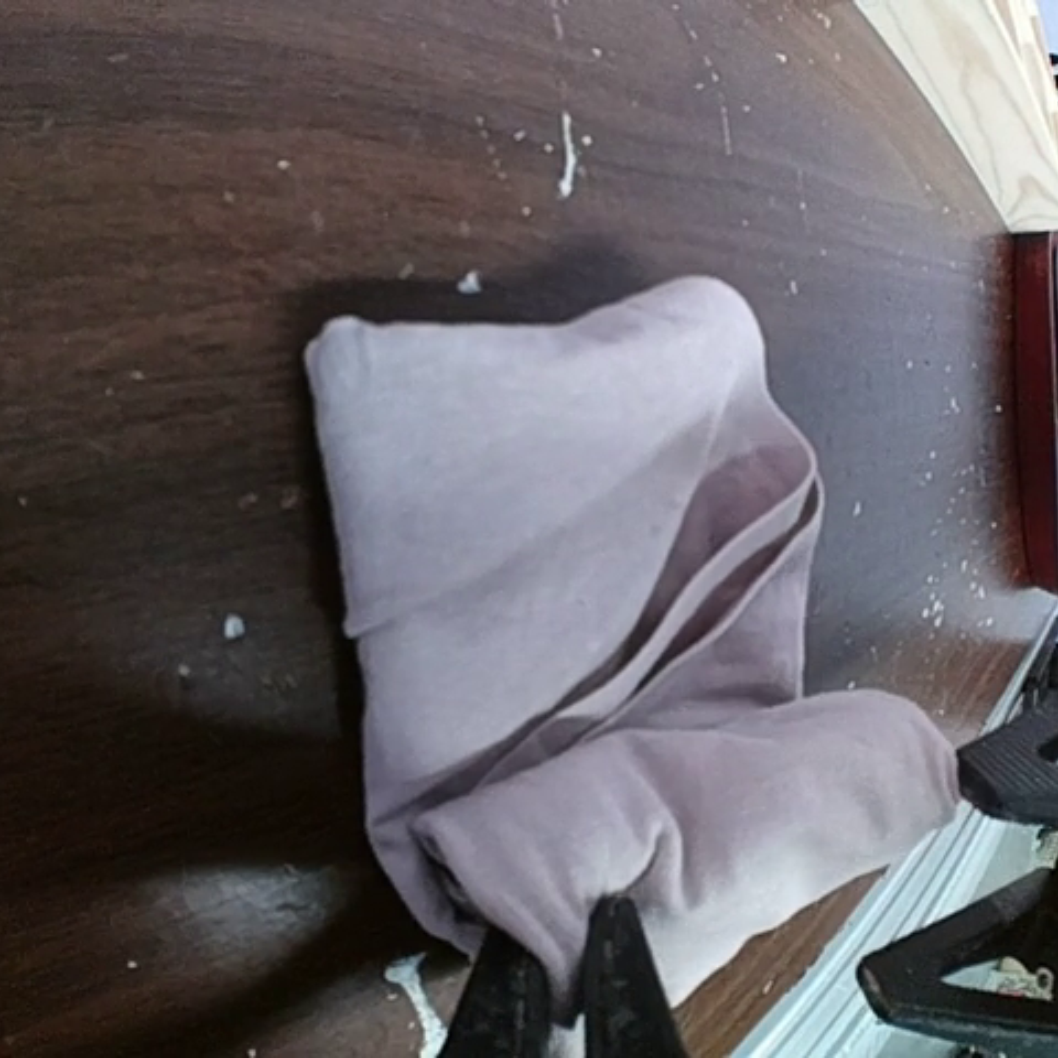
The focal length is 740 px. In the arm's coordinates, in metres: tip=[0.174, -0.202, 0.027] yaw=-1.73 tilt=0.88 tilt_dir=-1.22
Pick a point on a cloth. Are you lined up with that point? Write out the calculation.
Cloth: at (578, 505)
Spot straight below the gripper: (467, 878)
Offset right in the picture ≈ 0.014 m
Offset up in the picture ≈ 0.058 m
Picture right, in the arm's axes = (cos(yaw), sin(yaw)) = (cos(-1.73), sin(-1.73)) = (-0.159, -0.987)
Picture up, in the arm's axes = (-sin(yaw), cos(yaw)) = (0.987, -0.159)
Move = offset right × picture right + offset up × picture up = 0.014 × (-0.159, -0.987) + 0.058 × (0.987, -0.159) = (0.055, -0.023) m
Target = tip + move = (0.174, -0.202) + (0.055, -0.023) = (0.229, -0.225) m
Distance to move = √(0.055² + (-0.023)²) = 0.060 m
Lined up (within 0.02 m)? 0.060 ≥ 0.02, so no
